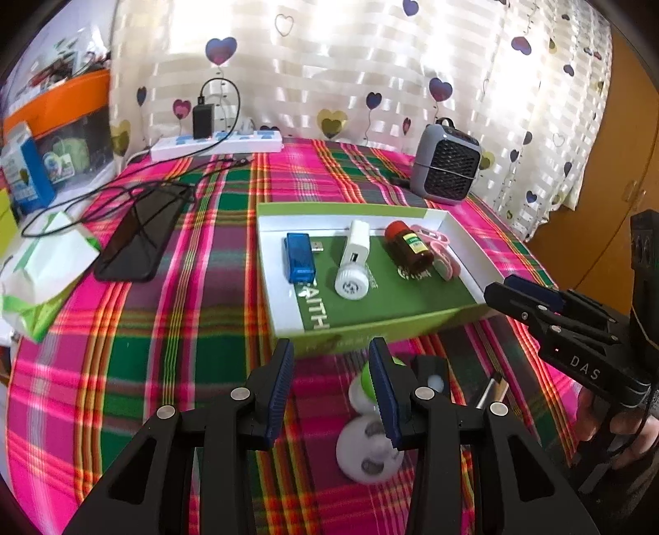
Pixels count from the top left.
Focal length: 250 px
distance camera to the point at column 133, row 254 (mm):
190
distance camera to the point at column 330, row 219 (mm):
263
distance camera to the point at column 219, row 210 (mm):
265
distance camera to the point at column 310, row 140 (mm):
505
